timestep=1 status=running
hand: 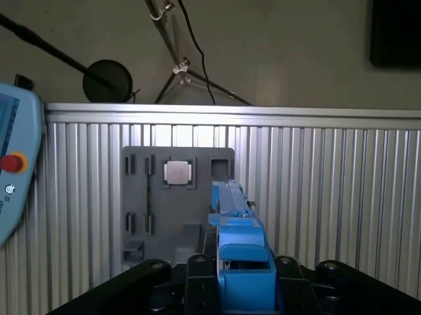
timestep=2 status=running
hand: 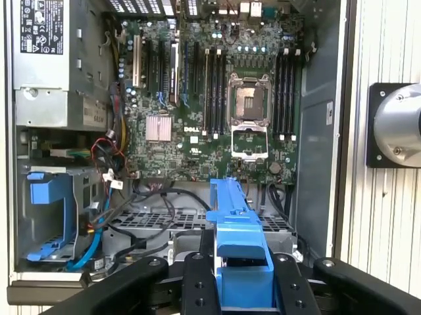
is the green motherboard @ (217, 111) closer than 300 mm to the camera no
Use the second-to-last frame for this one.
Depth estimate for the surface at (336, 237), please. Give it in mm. 494
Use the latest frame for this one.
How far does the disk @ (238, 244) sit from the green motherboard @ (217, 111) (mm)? 387
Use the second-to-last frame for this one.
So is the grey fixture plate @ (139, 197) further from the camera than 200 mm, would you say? yes
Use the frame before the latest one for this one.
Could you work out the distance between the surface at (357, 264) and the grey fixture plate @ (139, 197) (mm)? 434
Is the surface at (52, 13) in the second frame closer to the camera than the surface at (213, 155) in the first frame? yes
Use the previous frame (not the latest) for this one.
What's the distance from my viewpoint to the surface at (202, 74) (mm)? 1259
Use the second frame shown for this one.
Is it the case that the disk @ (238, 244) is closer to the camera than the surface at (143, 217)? yes
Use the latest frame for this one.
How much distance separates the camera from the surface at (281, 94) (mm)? 469
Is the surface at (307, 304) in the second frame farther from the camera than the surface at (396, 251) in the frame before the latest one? no
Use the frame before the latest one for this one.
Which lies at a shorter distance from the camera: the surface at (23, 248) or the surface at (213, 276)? surface at (213, 276)
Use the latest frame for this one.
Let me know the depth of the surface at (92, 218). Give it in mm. 383
